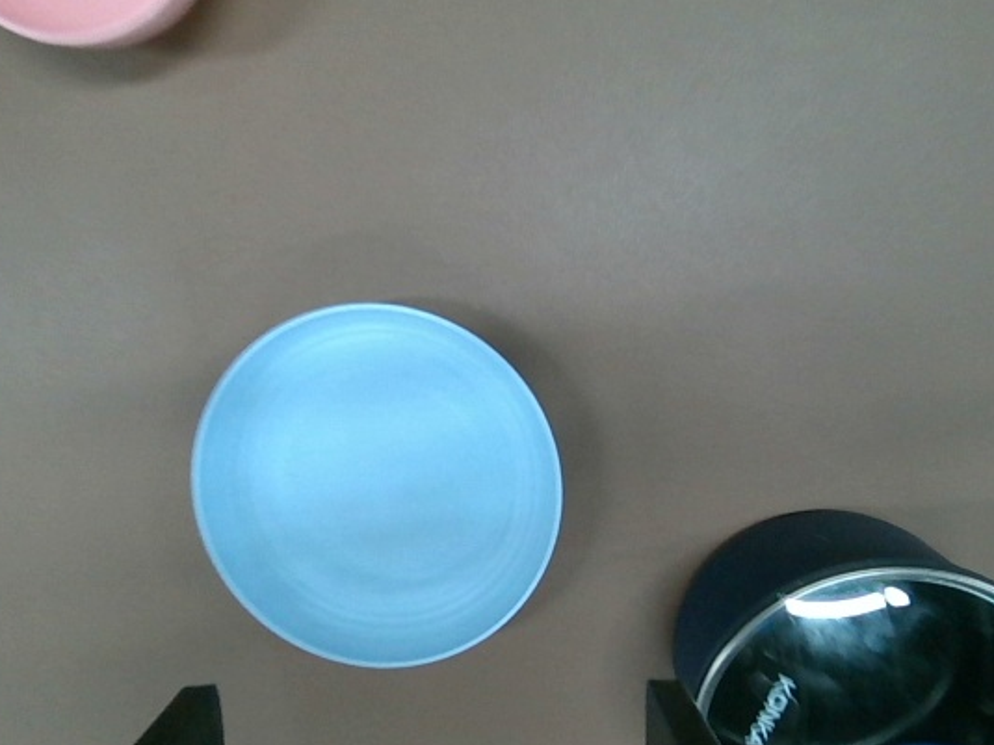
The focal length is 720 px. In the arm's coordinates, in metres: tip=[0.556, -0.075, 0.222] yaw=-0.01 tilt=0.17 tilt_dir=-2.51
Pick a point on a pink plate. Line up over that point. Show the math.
Pink plate: pixel (54, 13)
Spot straight below the gripper: (518, 450)
Error right in the picture ≈ -0.221 m
Error up in the picture ≈ 0.218 m
Picture right, in the arm's axes = (cos(yaw), sin(yaw)) = (cos(-0.01), sin(-0.01)) = (1.000, -0.010)
Picture up, in the arm's axes = (-sin(yaw), cos(yaw)) = (0.010, 1.000)
Move = error right * picture right + error up * picture up = -0.221 * (1.000, -0.010) + 0.218 * (0.010, 1.000) = (-0.219, 0.220) m
Goal = tip + move = (0.556, -0.075) + (-0.219, 0.220) = (0.337, 0.145) m
Distance to move = sqrt((-0.219)^2 + 0.220^2) = 0.310 m
Lined up to begin with (within 0.02 m)? 0.310 >= 0.02, so no
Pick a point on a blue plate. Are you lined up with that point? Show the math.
Blue plate: pixel (376, 463)
Spot straight below the gripper: (518, 450)
Error right in the picture ≈ -0.080 m
Error up in the picture ≈ -0.009 m
Picture right, in the arm's axes = (cos(yaw), sin(yaw)) = (cos(-0.01), sin(-0.01)) = (1.000, -0.010)
Picture up, in the arm's axes = (-sin(yaw), cos(yaw)) = (0.010, 1.000)
Move = error right * picture right + error up * picture up = -0.080 * (1.000, -0.010) + (-0.009) * (0.010, 1.000) = (-0.080, -0.008) m
Goal = tip + move = (0.556, -0.075) + (-0.080, -0.008) = (0.476, -0.083) m
Distance to move = sqrt((-0.080)^2 + (-0.008)^2) = 0.080 m
Lined up (within 0.02 m)? 0.080 >= 0.02, so no
